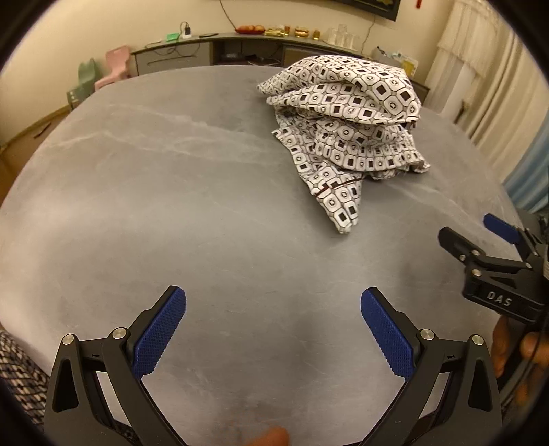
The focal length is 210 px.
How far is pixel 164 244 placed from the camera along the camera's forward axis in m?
0.18

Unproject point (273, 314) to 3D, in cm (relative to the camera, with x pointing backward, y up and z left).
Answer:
(-15.5, -6.6, -0.1)

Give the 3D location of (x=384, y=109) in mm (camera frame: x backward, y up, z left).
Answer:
(-148, 106, -99)

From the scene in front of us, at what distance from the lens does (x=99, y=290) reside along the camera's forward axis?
142 millimetres

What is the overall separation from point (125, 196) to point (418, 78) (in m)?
2.17

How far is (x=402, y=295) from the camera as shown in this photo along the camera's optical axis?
0.17m

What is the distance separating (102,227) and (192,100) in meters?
0.28

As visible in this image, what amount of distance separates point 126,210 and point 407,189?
1.150 ft

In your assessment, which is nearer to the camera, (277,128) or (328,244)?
(328,244)

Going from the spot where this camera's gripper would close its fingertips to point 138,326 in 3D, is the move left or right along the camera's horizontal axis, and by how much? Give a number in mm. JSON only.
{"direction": "left", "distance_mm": 55}

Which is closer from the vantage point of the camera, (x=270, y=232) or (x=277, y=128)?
(x=270, y=232)

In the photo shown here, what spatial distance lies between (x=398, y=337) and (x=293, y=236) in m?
0.14

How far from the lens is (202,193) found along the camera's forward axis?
0.21m

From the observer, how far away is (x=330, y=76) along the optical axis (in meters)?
0.17

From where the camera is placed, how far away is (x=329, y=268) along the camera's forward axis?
179 millimetres

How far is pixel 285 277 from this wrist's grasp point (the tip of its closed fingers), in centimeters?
4.3

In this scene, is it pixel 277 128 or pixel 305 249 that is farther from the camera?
pixel 277 128

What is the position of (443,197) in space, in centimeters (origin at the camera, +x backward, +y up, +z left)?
(-25.6, 4.9, -26.9)

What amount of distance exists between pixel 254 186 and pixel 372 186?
143mm

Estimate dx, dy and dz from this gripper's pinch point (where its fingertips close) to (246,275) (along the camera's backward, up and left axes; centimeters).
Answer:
(-3.9, -0.3, 2.1)

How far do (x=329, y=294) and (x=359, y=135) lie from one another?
14.7 centimetres

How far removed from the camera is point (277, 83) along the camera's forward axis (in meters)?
0.26

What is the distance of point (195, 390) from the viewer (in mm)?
116

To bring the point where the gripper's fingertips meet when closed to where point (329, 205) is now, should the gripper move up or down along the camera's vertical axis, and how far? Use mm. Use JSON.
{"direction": "up", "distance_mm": 56}

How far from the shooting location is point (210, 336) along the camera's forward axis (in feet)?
0.46
